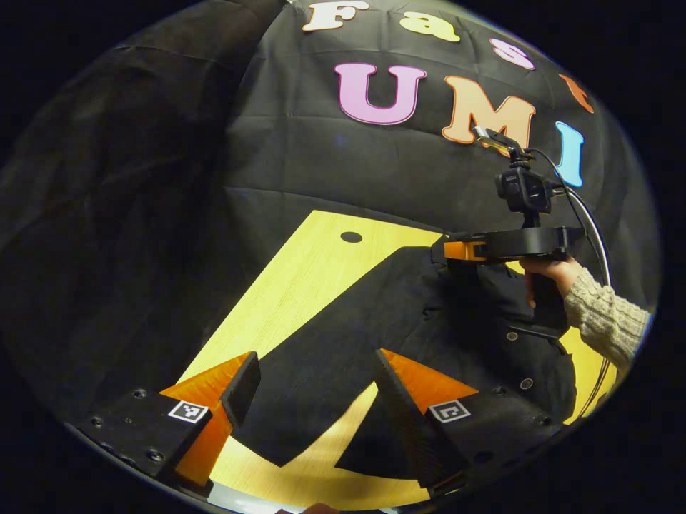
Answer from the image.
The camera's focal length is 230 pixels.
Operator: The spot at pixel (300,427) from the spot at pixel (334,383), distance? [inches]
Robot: 2.8 in
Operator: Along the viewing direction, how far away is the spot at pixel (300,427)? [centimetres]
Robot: 16.1 cm
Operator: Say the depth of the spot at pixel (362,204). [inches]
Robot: 31.0 in
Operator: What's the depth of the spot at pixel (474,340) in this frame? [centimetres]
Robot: 28.2 cm
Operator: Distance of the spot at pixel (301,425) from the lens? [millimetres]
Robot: 165 mm
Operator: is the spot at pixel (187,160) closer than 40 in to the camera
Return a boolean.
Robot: true
